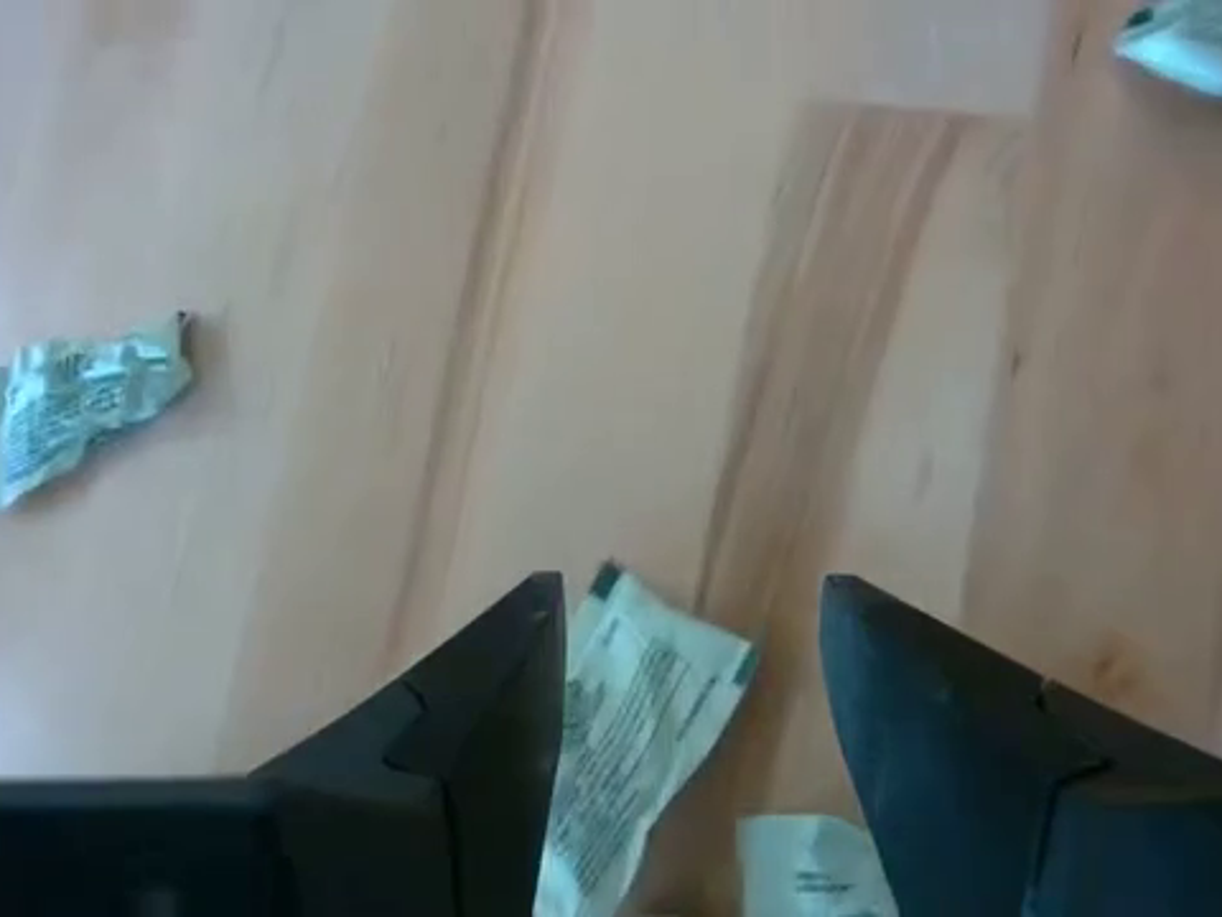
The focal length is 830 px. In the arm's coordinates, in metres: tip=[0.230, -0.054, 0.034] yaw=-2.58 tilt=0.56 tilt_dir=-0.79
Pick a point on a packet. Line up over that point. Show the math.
Packet: pixel (640, 727)
Where the gripper would land: (707, 614)
Offset right in the picture ~ -0.012 m
Offset up in the picture ~ -0.019 m
Picture right, in the arm's axes = (cos(yaw), sin(yaw)) = (cos(-2.58), sin(-2.58)) = (-0.846, -0.533)
Picture up, in the arm's axes = (-sin(yaw), cos(yaw)) = (0.533, -0.846)
Move = offset right * picture right + offset up * picture up = -0.012 * (-0.846, -0.533) + (-0.019) * (0.533, -0.846) = (0.000, 0.022) m
Target = tip + move = (0.230, -0.054) + (0.000, 0.022) = (0.230, -0.032) m
Length of the move = sqrt(0.000**2 + 0.022**2) = 0.022 m
Lined up to begin with (within 0.02 m)? 0.022 >= 0.02, so no
